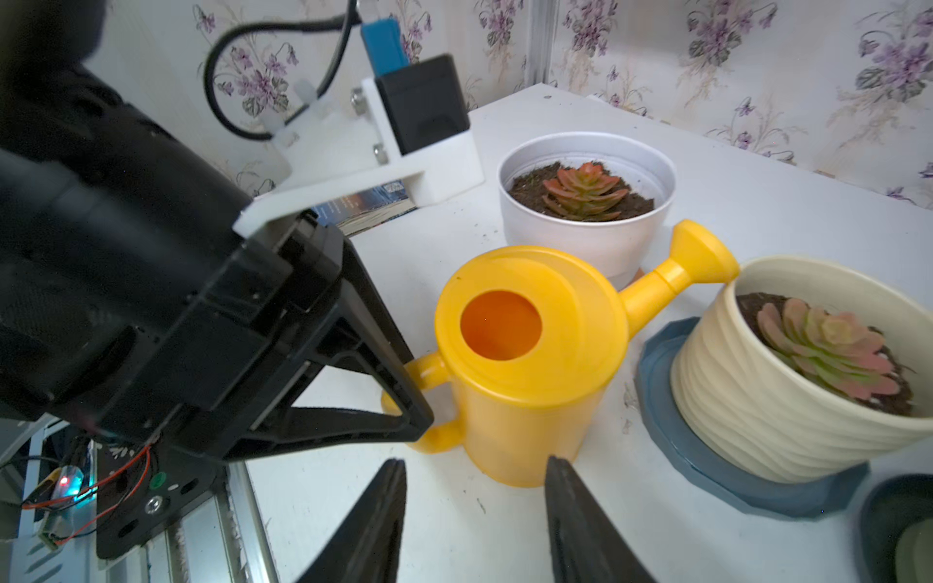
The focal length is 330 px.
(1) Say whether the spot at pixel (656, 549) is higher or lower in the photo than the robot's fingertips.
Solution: lower
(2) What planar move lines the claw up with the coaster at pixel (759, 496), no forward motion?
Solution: right: 18.0 centimetres / down: 11.1 centimetres
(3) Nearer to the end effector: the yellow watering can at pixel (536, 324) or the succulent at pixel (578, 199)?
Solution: the yellow watering can
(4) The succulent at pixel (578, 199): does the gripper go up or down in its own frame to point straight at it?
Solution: up
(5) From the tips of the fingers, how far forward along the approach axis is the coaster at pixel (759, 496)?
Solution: approx. 6.7 centimetres
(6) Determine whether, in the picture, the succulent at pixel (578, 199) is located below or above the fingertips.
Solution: above
